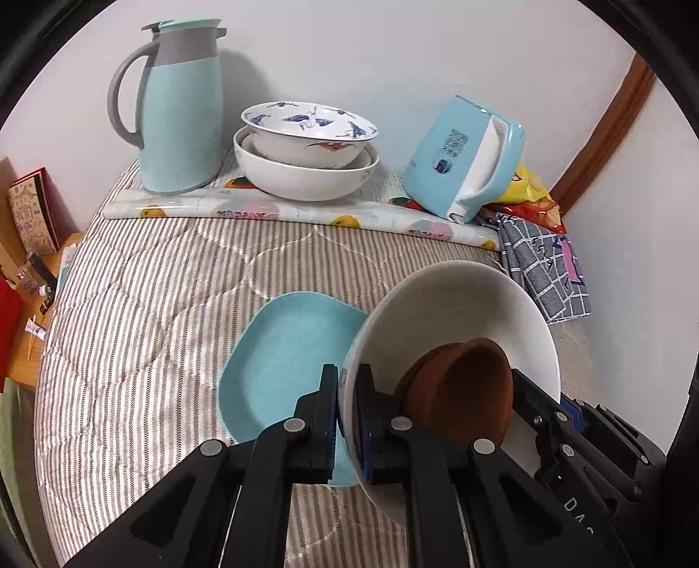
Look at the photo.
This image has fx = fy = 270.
[request] Which is nearest the camera out of the spot at (380, 96) and the spot at (296, 256)? Use a full sentence.
[reply] The nearer to the camera, of the spot at (380, 96) and the spot at (296, 256), is the spot at (296, 256).
[request] What depth would a depth sensor at the camera report for the spot at (533, 351)? Tell me briefly.
[reply] The depth of the spot at (533, 351) is 122 millimetres.
[request] Give the pixel coordinates of a large white bowl.
[reply] (463, 306)
[request] Locate a brown dish with one point.
[reply] (463, 393)
[request] How far does the camera sit from the blue electric kettle at (465, 157)? Use a full sentence.
[reply] Relative to the camera, the blue electric kettle at (465, 157) sits at a depth of 316 millimetres.
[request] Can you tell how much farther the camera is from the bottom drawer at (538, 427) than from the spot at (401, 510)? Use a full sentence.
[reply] I can't tell, because I don't see any bottom drawer.
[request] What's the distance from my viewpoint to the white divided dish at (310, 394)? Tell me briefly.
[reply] I can't spot any white divided dish.
